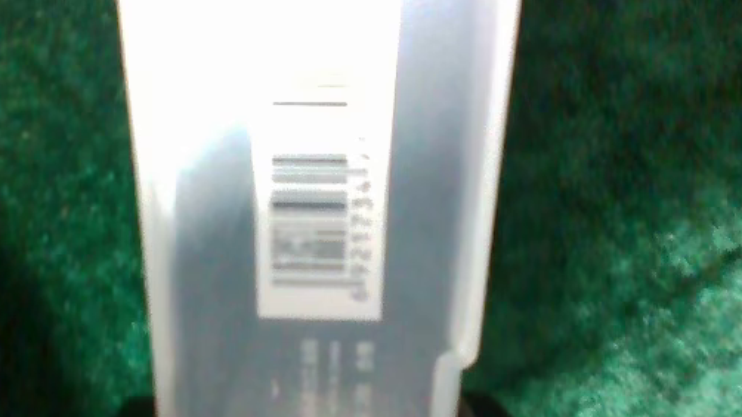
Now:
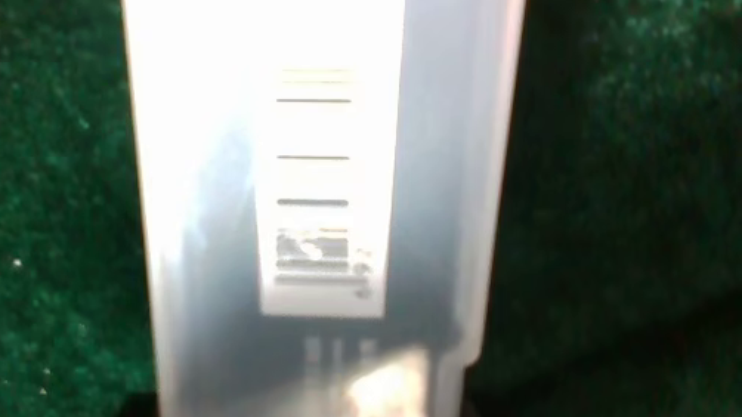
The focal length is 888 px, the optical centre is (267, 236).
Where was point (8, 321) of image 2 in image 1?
out of view
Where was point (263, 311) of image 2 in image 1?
moved
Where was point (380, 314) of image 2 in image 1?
moved
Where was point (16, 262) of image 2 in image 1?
out of view
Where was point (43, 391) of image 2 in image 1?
out of view
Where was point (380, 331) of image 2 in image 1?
moved
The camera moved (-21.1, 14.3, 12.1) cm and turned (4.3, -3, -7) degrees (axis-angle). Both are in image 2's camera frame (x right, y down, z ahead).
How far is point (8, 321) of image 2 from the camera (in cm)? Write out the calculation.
Same point in image 1: out of view, so can't triangulate
Estimated depth: about 13.6 cm
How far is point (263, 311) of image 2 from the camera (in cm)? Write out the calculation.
Same point in image 1: it moved, so can't triangulate
Estimated depth: about 11.1 cm
